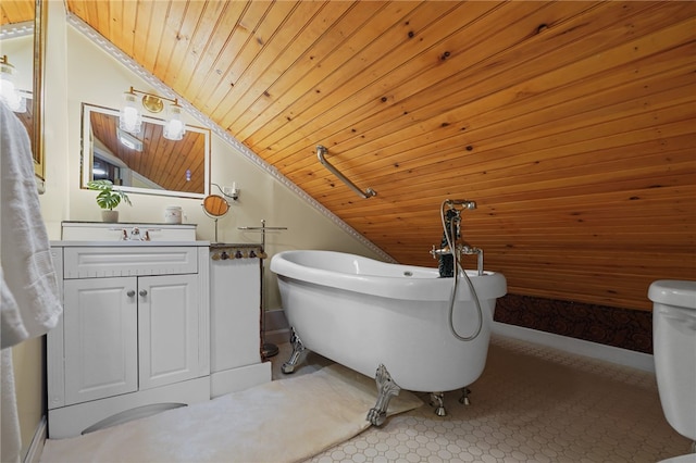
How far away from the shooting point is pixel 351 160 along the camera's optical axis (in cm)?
198

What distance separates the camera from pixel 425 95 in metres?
1.32

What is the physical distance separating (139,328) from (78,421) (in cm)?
40

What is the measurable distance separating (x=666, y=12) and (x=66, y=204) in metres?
2.79

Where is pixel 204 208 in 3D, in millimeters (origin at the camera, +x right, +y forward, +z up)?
(-1022, 2199, 167)

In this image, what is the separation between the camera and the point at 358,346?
1484 millimetres

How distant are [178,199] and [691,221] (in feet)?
9.26

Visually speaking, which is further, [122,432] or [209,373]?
[209,373]

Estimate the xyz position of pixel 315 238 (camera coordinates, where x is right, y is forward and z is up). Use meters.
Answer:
(-0.30, 2.85, -0.07)

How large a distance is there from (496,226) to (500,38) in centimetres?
115

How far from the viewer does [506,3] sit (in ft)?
2.99

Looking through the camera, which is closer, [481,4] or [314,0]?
[481,4]

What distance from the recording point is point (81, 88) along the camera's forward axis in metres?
1.95

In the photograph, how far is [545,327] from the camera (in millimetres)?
2295

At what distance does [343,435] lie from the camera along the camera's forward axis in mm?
1265

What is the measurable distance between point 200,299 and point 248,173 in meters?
1.26

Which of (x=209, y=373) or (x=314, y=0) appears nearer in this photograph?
(x=314, y=0)

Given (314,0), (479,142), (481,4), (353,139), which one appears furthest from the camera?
(353,139)

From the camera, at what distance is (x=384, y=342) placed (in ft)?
4.51

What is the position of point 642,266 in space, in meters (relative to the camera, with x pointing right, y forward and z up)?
(1.53, 1.60, -0.18)

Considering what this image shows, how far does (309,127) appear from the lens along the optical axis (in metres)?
1.88

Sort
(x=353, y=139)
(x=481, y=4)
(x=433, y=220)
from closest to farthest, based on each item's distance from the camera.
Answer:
(x=481, y=4) < (x=353, y=139) < (x=433, y=220)

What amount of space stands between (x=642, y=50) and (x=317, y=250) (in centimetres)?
232
